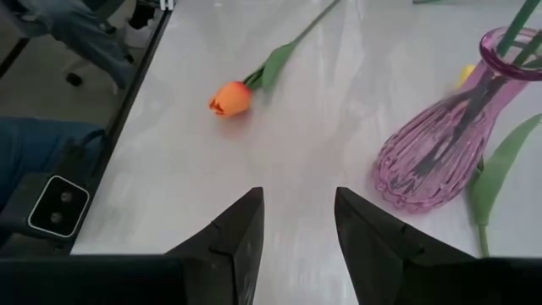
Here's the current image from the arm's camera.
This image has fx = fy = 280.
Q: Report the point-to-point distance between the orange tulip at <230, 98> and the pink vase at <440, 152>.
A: My estimate is 18.6 centimetres.
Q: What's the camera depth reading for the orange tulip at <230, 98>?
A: Somewhere near 27.0 centimetres.
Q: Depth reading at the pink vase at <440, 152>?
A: About 18.7 centimetres.
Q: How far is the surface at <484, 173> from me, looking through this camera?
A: 23.6 centimetres from the camera.
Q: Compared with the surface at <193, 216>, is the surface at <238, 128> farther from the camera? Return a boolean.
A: true
